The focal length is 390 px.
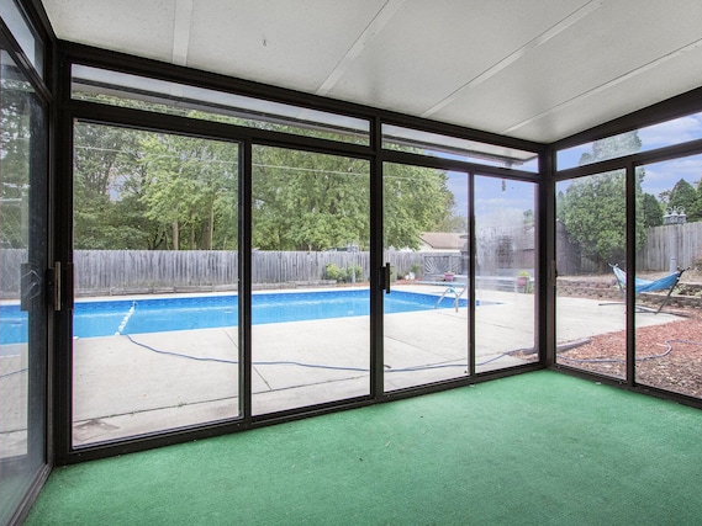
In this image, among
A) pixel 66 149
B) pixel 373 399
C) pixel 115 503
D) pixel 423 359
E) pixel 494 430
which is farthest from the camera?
pixel 423 359

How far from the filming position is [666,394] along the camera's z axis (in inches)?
133

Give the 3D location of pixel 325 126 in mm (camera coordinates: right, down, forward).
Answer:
(-213, -1120, 3191)

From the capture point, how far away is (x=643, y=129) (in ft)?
11.5

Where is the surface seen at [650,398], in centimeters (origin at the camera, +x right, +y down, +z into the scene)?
(260, 118, 342)

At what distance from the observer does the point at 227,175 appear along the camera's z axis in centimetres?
286

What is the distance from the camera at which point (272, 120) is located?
2.96 meters

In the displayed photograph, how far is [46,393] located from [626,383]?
4553 mm

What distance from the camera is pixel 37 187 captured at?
2083 mm

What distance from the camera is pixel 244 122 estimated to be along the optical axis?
2.84 metres

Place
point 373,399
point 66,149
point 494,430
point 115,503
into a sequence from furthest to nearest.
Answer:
1. point 373,399
2. point 494,430
3. point 66,149
4. point 115,503

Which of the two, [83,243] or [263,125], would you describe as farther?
[263,125]

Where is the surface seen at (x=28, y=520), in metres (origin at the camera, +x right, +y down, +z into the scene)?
(-1.49, 1.19, 1.78)

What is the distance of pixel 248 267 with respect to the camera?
283 cm

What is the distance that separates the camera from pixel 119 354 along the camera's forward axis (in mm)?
2929

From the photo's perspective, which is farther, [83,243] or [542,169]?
[542,169]

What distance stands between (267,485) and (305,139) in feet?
7.77

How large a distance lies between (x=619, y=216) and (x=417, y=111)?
2202 mm

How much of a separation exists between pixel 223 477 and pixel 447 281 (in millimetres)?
2731

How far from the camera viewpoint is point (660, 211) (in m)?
3.48

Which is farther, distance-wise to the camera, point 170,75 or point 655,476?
point 170,75

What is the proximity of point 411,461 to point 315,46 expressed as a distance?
258cm

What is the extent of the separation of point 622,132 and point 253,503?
13.9 feet
